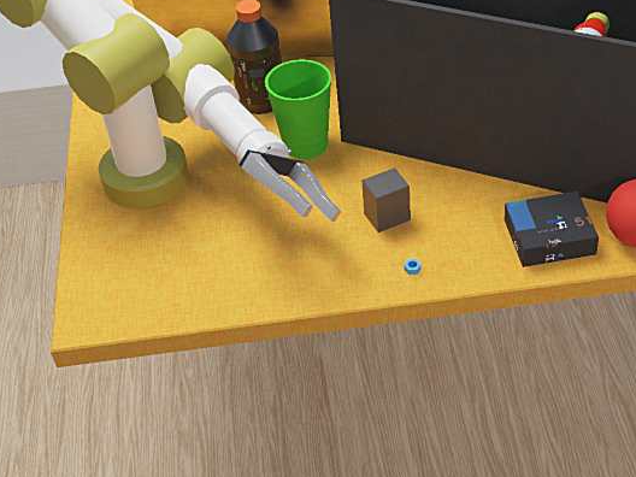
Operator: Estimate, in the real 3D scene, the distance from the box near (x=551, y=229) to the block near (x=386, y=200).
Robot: 0.18 meters
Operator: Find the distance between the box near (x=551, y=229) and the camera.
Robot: 1.23 meters
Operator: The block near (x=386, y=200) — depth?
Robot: 1.26 meters
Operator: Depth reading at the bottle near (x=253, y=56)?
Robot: 1.39 meters
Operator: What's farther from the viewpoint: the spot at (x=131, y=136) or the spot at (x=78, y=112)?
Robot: the spot at (x=78, y=112)
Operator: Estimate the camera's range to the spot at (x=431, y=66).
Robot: 1.26 meters
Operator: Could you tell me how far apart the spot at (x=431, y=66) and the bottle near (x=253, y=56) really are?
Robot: 0.25 meters
